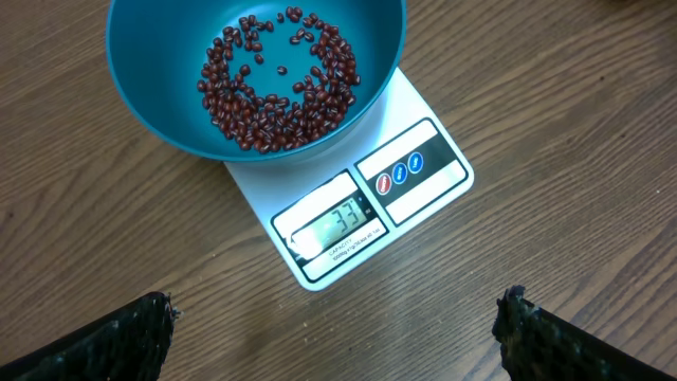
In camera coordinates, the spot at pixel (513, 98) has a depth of 282 millimetres.
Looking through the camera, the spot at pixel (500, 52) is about 291 millimetres away.
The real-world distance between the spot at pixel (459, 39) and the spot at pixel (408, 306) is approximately 226 millimetres.
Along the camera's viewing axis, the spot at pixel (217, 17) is 255 millimetres out.
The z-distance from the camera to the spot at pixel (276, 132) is 236 millimetres.
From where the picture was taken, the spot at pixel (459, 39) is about 295 millimetres away.
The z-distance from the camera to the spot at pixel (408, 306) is 252 millimetres.
